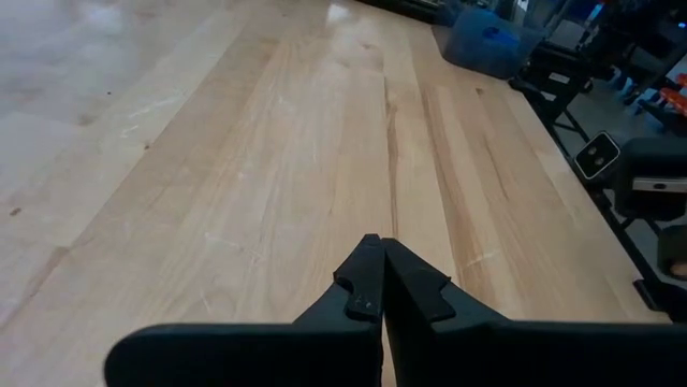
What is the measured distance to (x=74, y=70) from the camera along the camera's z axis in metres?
0.296

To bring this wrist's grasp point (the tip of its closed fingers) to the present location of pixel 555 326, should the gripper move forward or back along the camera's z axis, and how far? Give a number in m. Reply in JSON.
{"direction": "back", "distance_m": 0.074}

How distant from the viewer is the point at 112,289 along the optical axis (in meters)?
0.179

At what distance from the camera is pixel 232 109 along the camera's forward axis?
317mm

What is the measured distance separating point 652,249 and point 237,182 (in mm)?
391

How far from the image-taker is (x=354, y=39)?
524mm

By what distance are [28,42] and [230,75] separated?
172 millimetres

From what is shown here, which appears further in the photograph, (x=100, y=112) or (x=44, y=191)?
(x=100, y=112)

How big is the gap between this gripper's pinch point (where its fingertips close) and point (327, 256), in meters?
0.125

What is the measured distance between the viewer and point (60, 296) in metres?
0.170

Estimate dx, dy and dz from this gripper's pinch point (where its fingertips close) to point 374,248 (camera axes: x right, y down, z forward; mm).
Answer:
(-3, -5, -15)

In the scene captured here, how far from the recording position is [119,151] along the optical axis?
24.6 centimetres

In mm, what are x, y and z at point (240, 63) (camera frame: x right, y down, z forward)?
(-116, -146, 381)

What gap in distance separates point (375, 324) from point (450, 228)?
0.238 metres

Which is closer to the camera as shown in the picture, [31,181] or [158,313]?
[158,313]

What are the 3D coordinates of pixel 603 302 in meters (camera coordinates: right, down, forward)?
(0.202, 0.083, 0.270)

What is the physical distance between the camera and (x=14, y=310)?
0.528 ft

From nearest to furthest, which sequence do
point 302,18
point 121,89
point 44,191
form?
point 44,191 → point 121,89 → point 302,18

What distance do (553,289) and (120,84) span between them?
1.299ft

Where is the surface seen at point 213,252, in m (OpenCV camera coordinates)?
(-0.081, 0.033, 0.210)

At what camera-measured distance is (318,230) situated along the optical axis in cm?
24.4

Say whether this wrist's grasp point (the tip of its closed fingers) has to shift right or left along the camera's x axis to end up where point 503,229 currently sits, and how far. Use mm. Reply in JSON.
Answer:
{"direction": "right", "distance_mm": 127}

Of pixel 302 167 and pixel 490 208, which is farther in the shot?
pixel 490 208

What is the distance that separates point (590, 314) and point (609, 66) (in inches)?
27.88

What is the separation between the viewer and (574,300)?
26.3 cm

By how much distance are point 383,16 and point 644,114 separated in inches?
142.00

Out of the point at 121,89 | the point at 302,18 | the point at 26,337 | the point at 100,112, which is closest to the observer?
the point at 26,337
